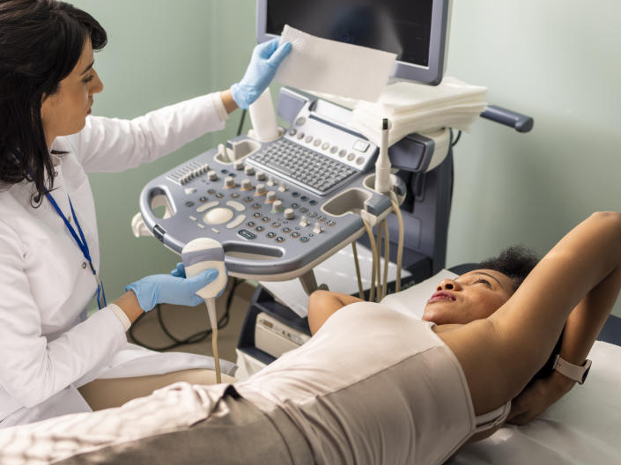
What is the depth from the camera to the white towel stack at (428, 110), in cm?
189.5
